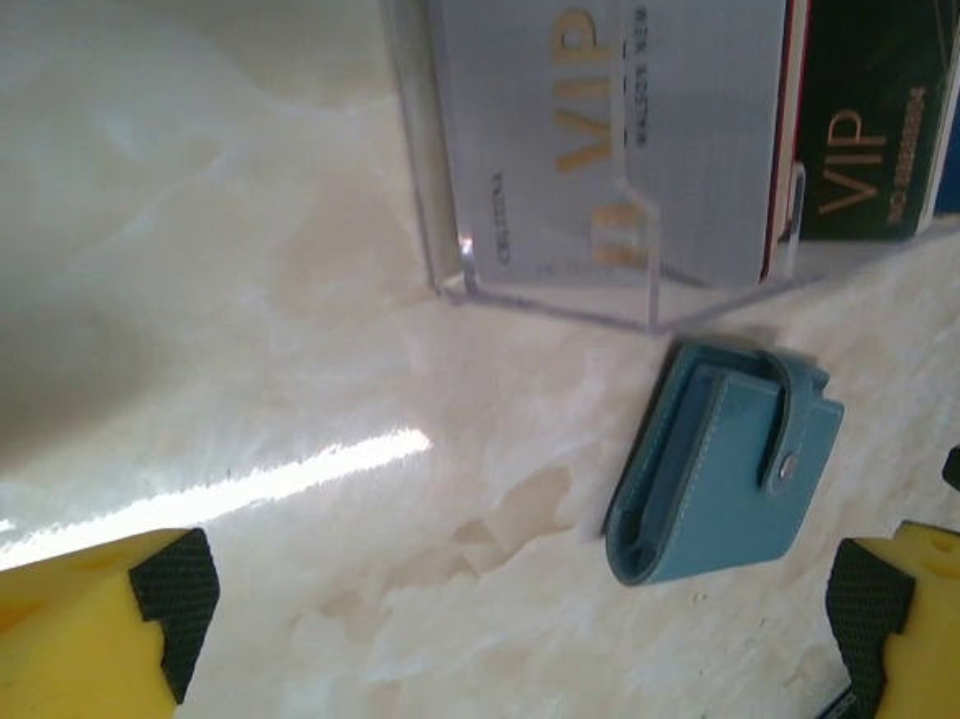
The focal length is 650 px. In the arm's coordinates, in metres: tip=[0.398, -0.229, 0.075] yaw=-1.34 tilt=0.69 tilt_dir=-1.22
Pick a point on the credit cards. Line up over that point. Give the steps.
Credit cards: pixel (873, 94)
Spot straight below the gripper: (346, 414)
Gap right in the image ≈ 0.081 m
Gap up in the image ≈ 0.063 m
Image right, in the arm's axes = (cos(yaw), sin(yaw)) = (cos(-1.34), sin(-1.34)) = (0.229, -0.973)
Image up, in the arm's axes = (-sin(yaw), cos(yaw)) = (0.973, 0.229)
Move = gap right × image right + gap up × image up = 0.081 × (0.229, -0.973) + 0.063 × (0.973, 0.229) = (0.080, -0.064) m
New position = tip + move = (0.398, -0.229) + (0.080, -0.064) = (0.478, -0.293) m
Length of the move = √(0.080² + (-0.064)²) = 0.102 m
Lined up already (within 0.02 m)? 0.102 ≥ 0.02, so no
